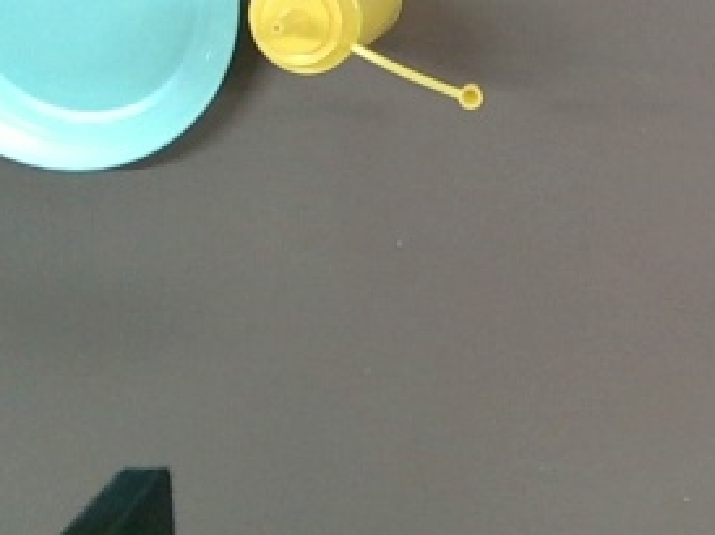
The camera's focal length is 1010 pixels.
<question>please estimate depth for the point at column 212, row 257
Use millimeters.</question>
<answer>624 mm</answer>
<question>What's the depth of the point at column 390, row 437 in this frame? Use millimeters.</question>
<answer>641 mm</answer>
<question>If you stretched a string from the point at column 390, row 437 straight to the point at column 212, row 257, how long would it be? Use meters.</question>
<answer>0.153 m</answer>
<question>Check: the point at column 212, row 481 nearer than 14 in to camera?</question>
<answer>No</answer>
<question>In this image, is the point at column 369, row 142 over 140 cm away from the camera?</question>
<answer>No</answer>
